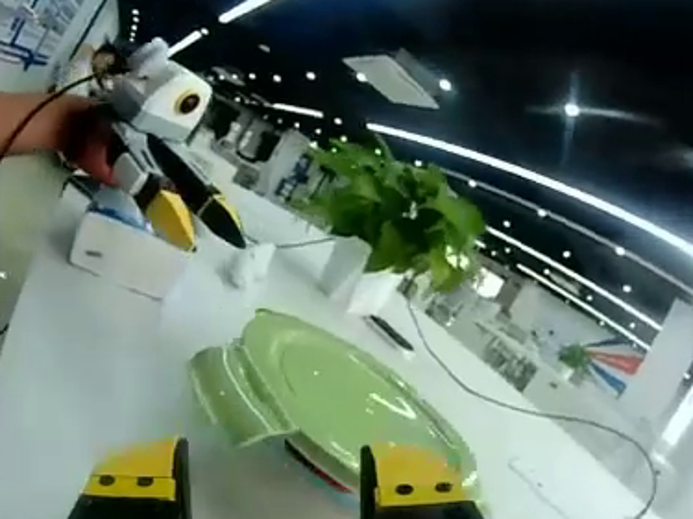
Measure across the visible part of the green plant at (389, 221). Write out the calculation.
Real size ~ 19.6 cm
Edge pixels: (376, 271), (406, 164)
Size in pixels = sqrt((406 - 376)**2 + (271 - 164)**2) = 111 px
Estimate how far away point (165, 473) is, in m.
0.080
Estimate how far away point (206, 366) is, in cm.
16.2
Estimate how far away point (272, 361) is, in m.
0.190
